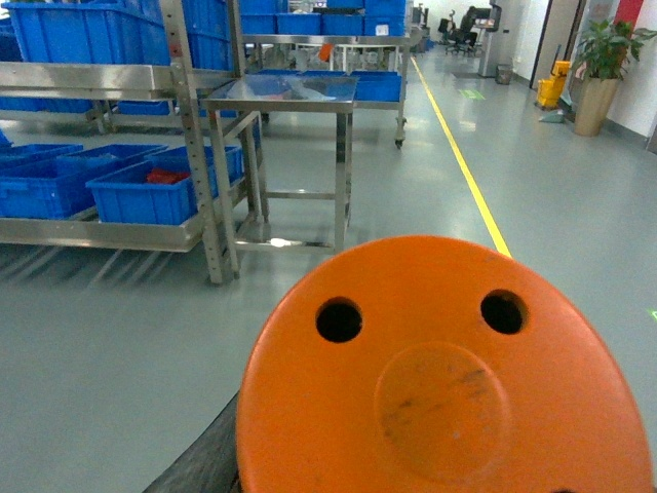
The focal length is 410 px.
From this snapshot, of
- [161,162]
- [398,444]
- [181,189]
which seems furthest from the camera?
[161,162]

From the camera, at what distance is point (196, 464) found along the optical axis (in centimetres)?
7.7

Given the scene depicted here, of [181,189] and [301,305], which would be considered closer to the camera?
[301,305]

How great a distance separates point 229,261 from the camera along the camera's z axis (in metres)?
1.98

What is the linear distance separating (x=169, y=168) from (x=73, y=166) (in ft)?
1.53

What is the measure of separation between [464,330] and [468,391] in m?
0.01

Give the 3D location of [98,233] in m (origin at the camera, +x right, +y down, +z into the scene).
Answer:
(-0.901, -0.087, 1.561)

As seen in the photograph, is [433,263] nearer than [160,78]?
Yes

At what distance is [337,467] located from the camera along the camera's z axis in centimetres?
6.6

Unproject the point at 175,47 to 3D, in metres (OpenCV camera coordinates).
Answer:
(-0.510, -0.668, 1.308)

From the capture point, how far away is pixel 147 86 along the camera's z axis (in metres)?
1.25

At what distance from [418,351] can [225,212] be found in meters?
1.71

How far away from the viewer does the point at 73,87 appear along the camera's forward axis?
4.156 ft

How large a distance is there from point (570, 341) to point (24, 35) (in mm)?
1646

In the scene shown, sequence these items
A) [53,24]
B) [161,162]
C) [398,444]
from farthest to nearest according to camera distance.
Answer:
[161,162] → [53,24] → [398,444]

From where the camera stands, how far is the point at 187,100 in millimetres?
1394

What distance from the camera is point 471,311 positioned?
0.08 m

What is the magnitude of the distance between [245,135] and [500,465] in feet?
7.01

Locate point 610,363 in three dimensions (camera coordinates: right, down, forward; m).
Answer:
(0.050, 0.019, 0.074)

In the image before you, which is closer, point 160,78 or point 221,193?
point 160,78

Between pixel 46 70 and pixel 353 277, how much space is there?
1.57 metres

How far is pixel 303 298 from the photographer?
8.2 cm

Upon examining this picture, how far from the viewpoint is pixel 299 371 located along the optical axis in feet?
0.24
